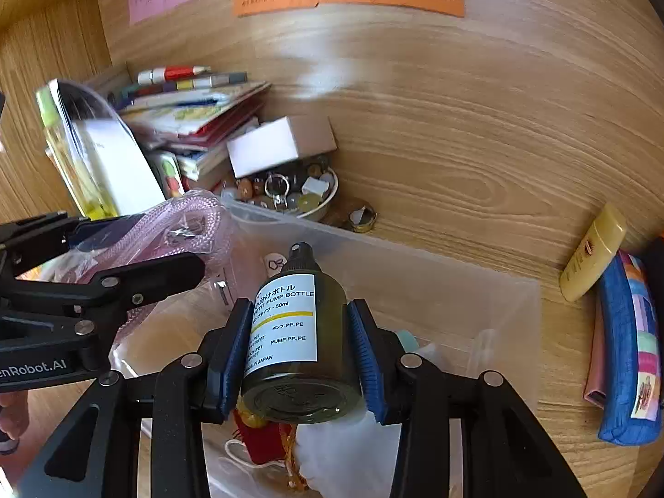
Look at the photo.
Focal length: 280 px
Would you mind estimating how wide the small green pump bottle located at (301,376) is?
I'd say 3.5 centimetres.
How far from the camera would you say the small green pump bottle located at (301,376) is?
Approximately 7.4 centimetres.
